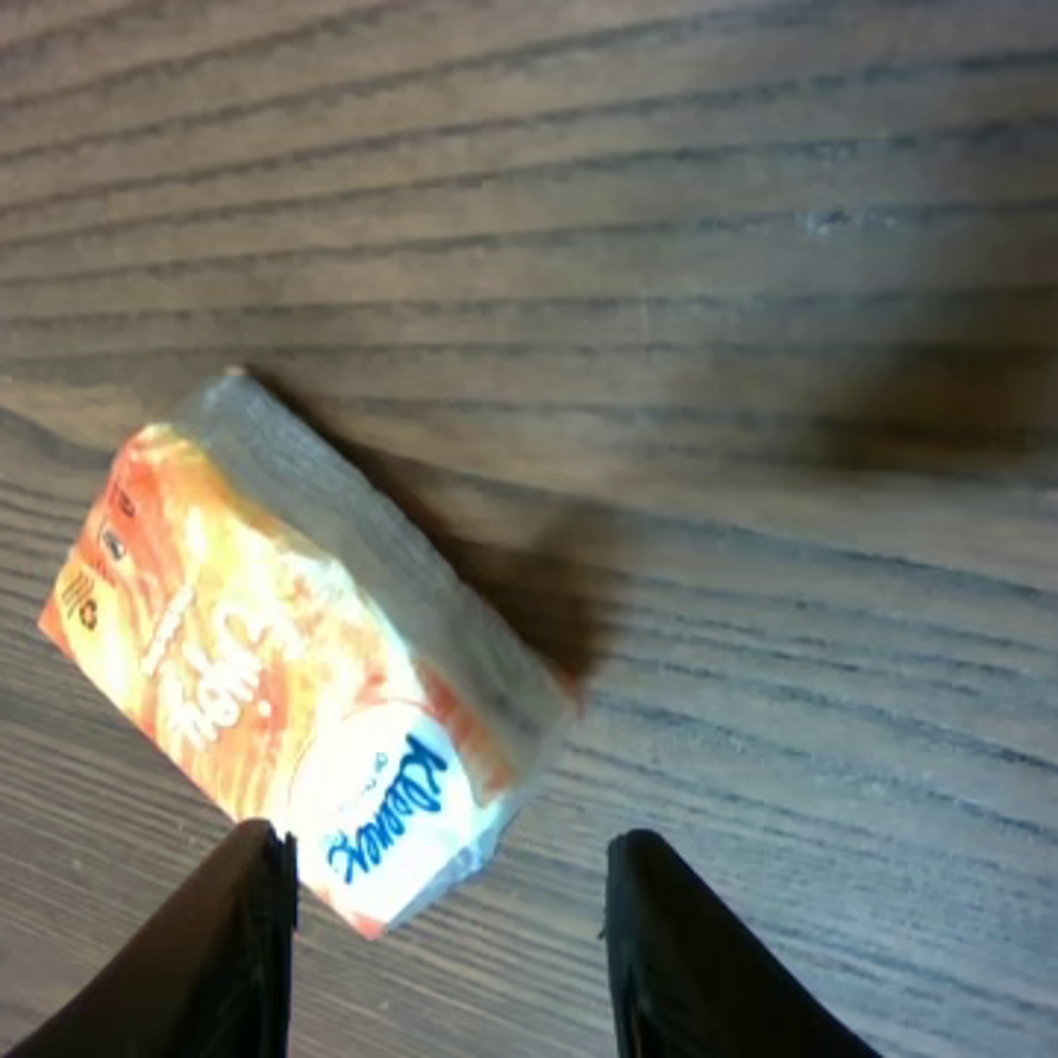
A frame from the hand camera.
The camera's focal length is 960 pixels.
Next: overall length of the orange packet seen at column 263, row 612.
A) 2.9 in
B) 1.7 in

A)

